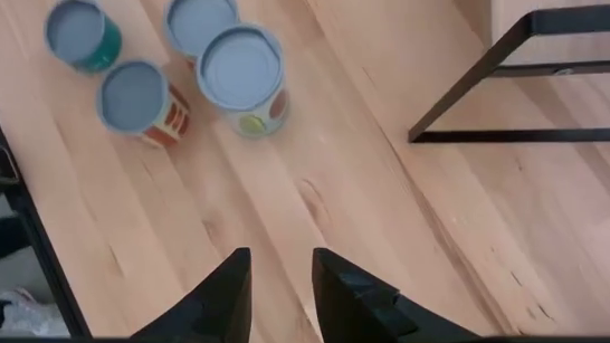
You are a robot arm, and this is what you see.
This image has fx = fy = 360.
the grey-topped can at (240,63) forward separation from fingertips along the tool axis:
19.0cm
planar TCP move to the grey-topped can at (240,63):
left 2.0cm; up 5.6cm
